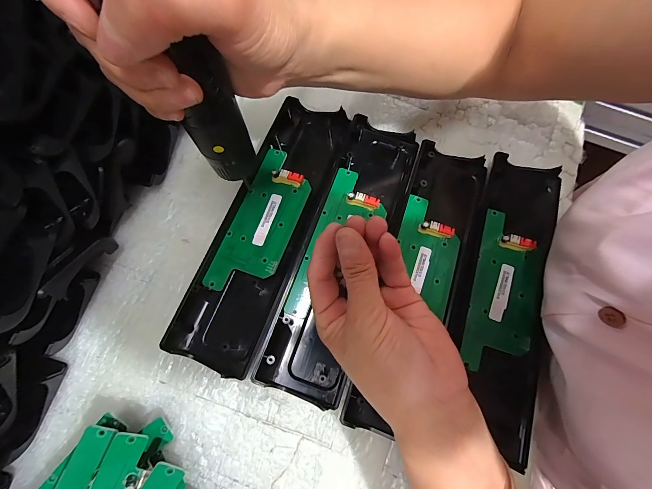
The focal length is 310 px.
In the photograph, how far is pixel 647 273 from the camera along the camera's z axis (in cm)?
15.0

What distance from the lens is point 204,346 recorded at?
0.240 metres

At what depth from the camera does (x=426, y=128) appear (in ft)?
1.025

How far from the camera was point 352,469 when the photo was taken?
22.7 cm

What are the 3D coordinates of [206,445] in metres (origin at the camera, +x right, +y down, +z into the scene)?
(-0.089, 0.151, 0.231)

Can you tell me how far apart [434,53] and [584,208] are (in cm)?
13.9

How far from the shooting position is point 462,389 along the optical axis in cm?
16.9

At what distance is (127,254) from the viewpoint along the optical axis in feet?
0.886

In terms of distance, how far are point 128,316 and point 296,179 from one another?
182mm

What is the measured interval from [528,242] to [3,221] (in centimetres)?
36.9

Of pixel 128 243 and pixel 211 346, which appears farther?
pixel 128 243

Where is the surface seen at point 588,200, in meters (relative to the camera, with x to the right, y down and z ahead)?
(0.165, -0.028, 0.194)

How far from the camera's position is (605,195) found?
0.184m

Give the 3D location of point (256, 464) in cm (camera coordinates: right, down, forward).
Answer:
(-5.1, 16.2, 22.7)

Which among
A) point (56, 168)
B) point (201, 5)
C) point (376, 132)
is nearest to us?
point (201, 5)

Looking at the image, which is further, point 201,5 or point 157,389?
point 157,389

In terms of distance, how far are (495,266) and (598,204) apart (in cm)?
9.0

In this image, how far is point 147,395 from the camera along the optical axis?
239 millimetres

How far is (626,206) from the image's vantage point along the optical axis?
171mm

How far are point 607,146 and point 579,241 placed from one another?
343mm

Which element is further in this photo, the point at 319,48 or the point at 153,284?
the point at 153,284

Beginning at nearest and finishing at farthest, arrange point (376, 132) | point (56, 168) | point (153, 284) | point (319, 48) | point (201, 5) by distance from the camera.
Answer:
1. point (201, 5)
2. point (319, 48)
3. point (56, 168)
4. point (153, 284)
5. point (376, 132)

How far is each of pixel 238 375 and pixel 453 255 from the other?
0.656ft
